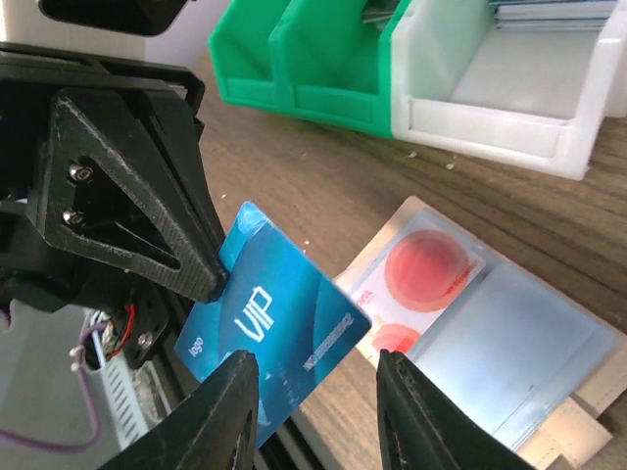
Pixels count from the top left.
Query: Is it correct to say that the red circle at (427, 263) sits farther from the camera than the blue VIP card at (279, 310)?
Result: yes
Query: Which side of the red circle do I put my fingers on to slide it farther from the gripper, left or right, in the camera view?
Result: left
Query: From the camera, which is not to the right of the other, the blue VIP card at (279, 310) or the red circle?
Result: the blue VIP card
